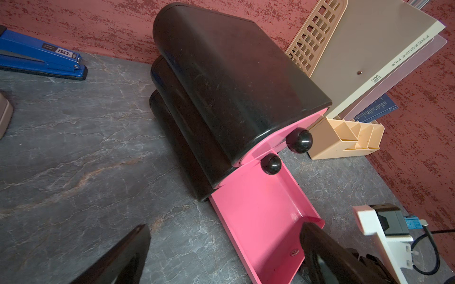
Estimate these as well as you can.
Q: vertical gripper-frame offset to the blue stapler? Report lengths in mm. No need to be exact.
A: up: 85 millimeters
Q: What forward distance along the gripper's axis separates the fingertips from the blue stapler? Report lengths in mm. No need to be exact.
A: about 229 millimeters
Q: left or right for the blue stapler
A: left
